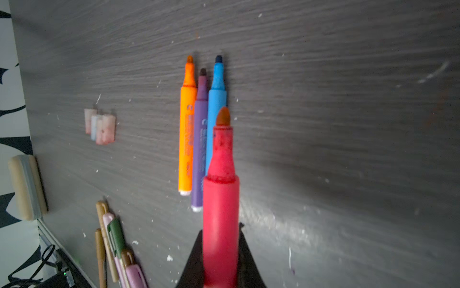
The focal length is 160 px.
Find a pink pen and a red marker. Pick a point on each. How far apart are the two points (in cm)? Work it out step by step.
Pink pen: at (131, 273), depth ≈ 23.5 cm
Red marker: at (221, 185), depth ≈ 5.8 cm
Offset across the image ≈ 20.7 cm
Depth offset = 23.5 - 5.8 = 17.7 cm
Straight-line distance = sqrt(offset across the image^2 + depth offset^2) = sqrt(20.7^2 + 17.7^2) = 27.2 cm
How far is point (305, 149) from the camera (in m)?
0.113
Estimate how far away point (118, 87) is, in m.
0.217
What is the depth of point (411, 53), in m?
0.084
